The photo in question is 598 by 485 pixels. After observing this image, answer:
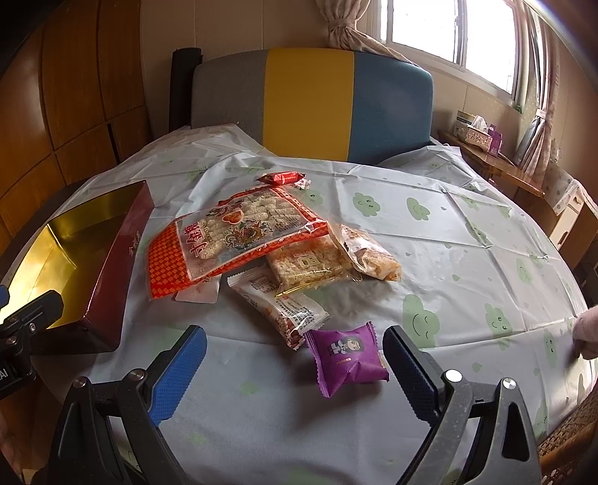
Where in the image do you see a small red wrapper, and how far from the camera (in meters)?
(282, 178), 0.318 meters

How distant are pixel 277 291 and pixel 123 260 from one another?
179 mm

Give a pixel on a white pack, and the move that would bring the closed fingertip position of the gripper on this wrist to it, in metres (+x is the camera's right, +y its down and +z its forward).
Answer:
(283, 305), offset (-0.009, 0.001, 0.062)

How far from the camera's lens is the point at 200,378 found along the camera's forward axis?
154 millimetres

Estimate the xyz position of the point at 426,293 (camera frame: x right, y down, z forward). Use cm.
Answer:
(14.7, 3.7, 22.2)

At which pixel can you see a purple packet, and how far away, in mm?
[345, 358], 142 mm

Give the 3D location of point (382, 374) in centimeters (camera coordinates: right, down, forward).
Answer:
(6.5, 8.3, 14.4)

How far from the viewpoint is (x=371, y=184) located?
1.289 ft

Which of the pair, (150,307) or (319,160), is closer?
(150,307)

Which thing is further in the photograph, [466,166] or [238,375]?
[466,166]

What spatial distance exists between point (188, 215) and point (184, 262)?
92mm

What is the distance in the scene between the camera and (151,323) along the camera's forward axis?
0.185 metres

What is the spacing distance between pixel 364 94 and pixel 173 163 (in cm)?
78.1

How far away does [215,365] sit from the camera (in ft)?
0.535

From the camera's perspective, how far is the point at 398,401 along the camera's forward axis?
0.467 ft

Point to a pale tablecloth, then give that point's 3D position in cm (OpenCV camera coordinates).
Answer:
(448, 231), at (25.0, -4.7, 30.7)

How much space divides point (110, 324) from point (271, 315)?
15.6 centimetres

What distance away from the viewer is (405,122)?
76.4 centimetres

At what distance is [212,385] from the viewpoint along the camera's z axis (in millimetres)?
151

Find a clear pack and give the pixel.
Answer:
[368, 250]

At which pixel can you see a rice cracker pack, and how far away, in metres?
[310, 267], 0.206 metres

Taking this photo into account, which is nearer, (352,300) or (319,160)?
(352,300)

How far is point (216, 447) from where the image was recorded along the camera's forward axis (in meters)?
0.116
